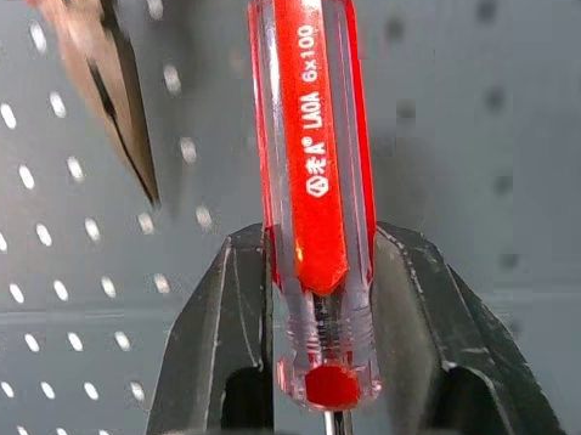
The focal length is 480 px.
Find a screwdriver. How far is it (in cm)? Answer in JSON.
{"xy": [308, 85], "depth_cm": 9.9}
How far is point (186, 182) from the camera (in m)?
0.19
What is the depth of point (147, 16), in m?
0.17
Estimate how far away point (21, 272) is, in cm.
22.9
